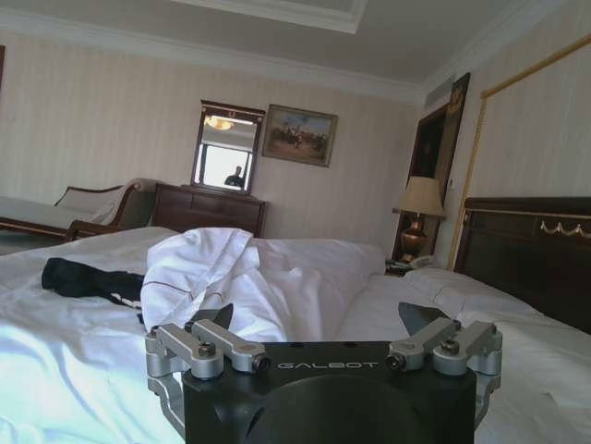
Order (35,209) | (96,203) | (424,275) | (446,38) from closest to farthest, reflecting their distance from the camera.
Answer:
1. (424,275)
2. (446,38)
3. (35,209)
4. (96,203)

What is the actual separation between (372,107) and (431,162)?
888 millimetres

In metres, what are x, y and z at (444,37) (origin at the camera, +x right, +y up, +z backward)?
(1.189, 1.519, -2.917)

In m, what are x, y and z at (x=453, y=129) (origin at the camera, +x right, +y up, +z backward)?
(1.294, 0.794, -2.996)

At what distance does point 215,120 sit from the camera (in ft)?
13.146

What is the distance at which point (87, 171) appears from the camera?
13.347 feet

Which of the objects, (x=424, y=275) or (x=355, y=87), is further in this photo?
(x=355, y=87)

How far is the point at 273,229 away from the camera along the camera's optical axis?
13.613 ft

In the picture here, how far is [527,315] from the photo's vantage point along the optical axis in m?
1.344

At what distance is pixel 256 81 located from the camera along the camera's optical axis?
13.166 ft

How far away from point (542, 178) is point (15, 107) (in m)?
4.961

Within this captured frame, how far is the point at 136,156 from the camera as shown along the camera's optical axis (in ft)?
13.333

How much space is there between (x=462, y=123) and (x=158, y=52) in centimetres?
322.2

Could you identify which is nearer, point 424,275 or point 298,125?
point 424,275

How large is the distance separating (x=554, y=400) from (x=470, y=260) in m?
1.550

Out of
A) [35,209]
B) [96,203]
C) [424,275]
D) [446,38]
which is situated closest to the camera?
[424,275]

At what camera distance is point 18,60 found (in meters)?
3.954

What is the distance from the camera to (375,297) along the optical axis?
5.366 ft

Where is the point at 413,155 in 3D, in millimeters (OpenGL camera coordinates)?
(1271, 770, -3981)

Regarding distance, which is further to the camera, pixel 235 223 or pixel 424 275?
pixel 235 223

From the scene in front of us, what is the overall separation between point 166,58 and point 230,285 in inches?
154.17

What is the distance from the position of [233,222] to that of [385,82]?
2265 mm

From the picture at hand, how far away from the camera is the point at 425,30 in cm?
286.9
